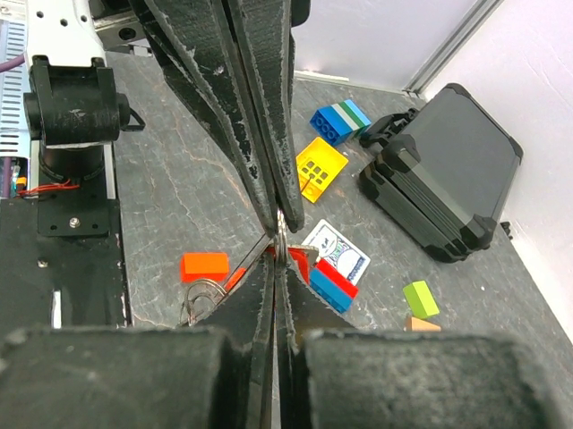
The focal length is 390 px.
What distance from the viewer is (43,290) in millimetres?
370

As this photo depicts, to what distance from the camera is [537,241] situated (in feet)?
2.441

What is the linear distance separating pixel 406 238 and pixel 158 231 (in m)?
0.390

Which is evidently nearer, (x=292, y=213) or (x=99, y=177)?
(x=292, y=213)

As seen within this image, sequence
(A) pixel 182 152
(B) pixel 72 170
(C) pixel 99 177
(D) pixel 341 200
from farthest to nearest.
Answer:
(D) pixel 341 200 → (A) pixel 182 152 → (C) pixel 99 177 → (B) pixel 72 170

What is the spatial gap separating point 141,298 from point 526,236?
718mm

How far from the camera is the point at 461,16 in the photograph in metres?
0.828

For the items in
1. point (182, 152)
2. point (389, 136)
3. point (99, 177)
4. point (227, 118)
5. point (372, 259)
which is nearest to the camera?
point (227, 118)

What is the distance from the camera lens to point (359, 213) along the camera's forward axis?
618 mm

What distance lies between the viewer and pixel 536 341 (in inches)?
24.96

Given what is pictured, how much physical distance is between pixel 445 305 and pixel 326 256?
21.7 centimetres

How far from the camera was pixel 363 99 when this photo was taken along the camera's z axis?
80.7 centimetres

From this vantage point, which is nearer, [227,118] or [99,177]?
[227,118]

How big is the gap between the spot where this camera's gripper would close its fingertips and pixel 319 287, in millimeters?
335

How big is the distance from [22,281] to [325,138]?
1.597 ft

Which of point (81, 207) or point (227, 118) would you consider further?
point (81, 207)

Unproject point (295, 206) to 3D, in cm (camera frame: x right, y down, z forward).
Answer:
(0.3, -0.2, 12.1)

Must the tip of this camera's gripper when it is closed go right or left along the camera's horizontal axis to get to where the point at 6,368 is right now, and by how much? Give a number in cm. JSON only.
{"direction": "left", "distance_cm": 1.9}

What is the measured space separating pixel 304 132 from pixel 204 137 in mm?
184

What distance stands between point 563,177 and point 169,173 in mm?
687

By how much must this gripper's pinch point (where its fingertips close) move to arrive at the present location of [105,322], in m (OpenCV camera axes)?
(-0.177, 0.090, 0.232)

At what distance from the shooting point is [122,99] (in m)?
0.377

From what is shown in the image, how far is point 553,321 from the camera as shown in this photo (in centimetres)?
68.2

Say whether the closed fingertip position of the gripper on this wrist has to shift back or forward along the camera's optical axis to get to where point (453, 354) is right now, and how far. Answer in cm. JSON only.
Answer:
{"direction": "back", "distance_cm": 11.6}

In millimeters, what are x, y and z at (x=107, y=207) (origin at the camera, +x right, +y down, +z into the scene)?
(-205, -8, 440)

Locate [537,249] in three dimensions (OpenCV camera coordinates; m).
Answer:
(0.480, 0.068, 0.744)

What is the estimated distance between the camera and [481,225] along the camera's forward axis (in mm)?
566
